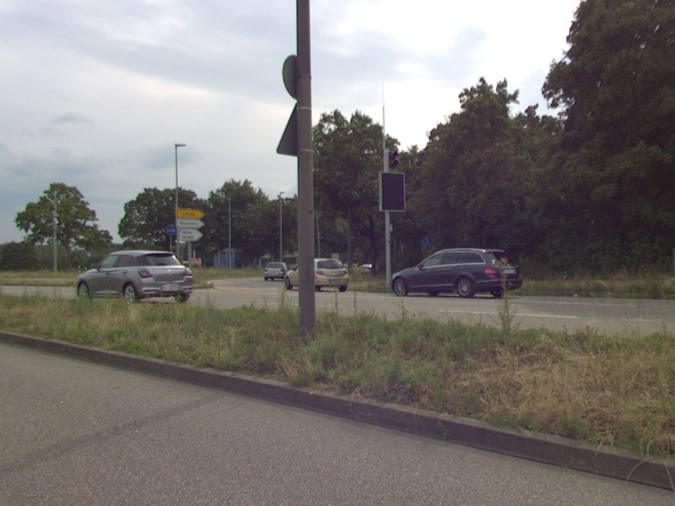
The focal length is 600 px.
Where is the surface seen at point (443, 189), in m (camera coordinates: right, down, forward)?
(5.63, -3.24, 31.44)

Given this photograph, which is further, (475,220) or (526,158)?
(526,158)

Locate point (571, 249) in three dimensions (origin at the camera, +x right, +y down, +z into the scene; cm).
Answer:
(966, -15, 2431)

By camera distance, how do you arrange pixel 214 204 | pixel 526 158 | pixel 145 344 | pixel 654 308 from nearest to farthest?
pixel 145 344 → pixel 654 308 → pixel 526 158 → pixel 214 204

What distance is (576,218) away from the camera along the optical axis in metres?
25.1

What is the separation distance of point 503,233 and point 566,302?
10.8m

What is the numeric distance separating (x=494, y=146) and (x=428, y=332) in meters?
24.1

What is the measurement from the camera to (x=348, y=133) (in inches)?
1615

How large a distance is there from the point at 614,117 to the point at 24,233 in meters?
65.8

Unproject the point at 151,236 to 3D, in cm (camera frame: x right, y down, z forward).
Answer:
(-2321, -200, 7683)

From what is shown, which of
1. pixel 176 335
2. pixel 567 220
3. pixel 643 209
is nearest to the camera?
pixel 176 335

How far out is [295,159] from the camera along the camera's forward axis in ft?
26.8

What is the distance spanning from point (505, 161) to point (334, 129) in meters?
19.0

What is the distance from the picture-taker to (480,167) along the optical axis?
2741 cm

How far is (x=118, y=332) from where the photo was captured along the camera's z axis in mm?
10904

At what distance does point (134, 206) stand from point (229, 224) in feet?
45.8

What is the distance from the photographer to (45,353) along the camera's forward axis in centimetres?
999

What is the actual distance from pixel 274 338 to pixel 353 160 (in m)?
34.7

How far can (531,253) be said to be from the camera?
1067 inches

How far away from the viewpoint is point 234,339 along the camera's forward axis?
9.01 meters

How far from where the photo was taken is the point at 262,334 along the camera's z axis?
29.8 ft

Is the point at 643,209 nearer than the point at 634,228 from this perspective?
Yes
